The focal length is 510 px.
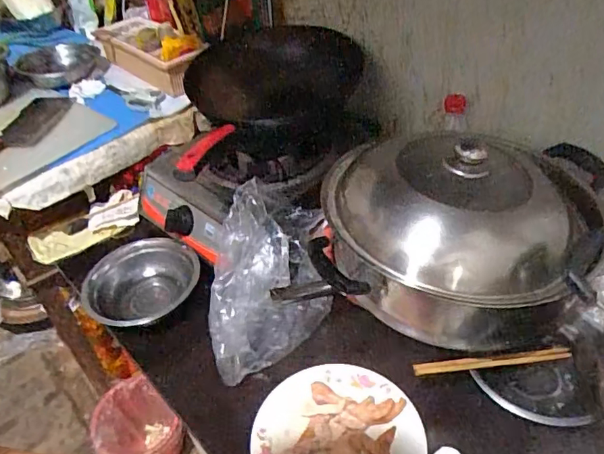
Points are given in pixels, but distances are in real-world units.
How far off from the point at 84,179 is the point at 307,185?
15.62 inches

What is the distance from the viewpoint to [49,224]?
0.917 meters

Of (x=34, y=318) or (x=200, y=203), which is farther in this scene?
(x=34, y=318)

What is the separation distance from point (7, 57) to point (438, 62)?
2.879 feet

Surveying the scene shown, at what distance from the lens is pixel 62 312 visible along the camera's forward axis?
3.759 feet

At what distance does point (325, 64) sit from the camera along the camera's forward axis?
96.3 cm

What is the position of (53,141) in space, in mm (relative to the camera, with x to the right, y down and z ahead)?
(-447, -153, 912)

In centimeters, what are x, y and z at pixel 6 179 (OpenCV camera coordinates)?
(-49.0, -7.8, 83.6)

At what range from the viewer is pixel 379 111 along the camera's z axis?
3.326ft

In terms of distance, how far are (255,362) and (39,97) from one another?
707 mm

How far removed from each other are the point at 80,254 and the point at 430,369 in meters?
0.654

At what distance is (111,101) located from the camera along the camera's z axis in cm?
99.1

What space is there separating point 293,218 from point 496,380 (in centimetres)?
35.2

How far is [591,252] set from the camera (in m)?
0.555

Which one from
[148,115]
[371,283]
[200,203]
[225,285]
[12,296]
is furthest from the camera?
[12,296]

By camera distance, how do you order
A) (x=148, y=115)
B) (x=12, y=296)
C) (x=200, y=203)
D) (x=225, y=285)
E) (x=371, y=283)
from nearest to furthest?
(x=371, y=283)
(x=225, y=285)
(x=200, y=203)
(x=148, y=115)
(x=12, y=296)

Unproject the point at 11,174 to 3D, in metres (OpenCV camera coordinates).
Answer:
(-0.485, -0.088, 0.843)

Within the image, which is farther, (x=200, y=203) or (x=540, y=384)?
(x=200, y=203)

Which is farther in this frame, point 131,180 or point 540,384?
point 131,180

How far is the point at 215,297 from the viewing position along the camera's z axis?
2.194 feet

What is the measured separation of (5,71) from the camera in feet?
3.465

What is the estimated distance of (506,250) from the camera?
0.567m

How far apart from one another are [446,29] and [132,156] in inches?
23.06
